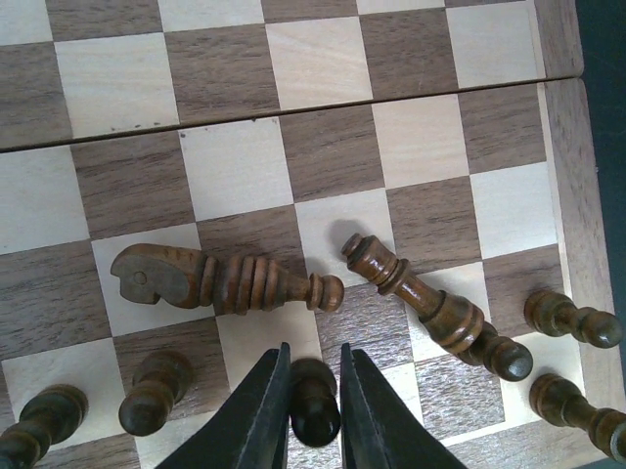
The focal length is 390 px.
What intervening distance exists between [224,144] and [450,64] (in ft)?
0.263

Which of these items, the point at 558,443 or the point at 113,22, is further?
the point at 558,443

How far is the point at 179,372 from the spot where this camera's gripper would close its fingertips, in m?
0.042

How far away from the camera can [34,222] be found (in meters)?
0.109

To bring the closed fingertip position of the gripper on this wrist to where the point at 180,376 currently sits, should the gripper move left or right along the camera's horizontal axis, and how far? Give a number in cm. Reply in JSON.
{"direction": "left", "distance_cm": 3.9}

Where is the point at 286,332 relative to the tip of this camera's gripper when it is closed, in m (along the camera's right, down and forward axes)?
(-0.010, -0.003, 0.027)

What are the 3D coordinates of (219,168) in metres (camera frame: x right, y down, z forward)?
(-0.029, -0.021, 0.117)

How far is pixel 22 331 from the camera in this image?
0.110 metres

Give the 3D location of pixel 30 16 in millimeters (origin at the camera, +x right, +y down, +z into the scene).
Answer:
(-81, -63, 108)

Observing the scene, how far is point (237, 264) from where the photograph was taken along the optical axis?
0.106 metres

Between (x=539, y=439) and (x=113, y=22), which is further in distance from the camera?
(x=539, y=439)

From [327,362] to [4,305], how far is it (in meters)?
0.097

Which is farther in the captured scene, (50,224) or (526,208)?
(526,208)

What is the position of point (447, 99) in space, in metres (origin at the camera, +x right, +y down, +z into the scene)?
(0.045, -0.047, 0.129)

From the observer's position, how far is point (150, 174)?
11.4cm

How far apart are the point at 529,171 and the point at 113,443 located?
0.534 feet

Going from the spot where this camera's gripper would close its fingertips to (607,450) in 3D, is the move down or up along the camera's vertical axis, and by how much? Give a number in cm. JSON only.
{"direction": "down", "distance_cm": 2.9}

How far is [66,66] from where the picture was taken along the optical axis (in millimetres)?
110

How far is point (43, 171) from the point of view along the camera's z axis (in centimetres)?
10.9

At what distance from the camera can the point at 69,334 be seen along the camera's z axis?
112 mm

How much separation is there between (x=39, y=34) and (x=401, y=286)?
12.8cm

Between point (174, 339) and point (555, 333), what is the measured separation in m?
0.125

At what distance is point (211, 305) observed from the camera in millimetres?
119

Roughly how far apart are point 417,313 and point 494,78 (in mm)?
85

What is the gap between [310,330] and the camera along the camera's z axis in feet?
0.406
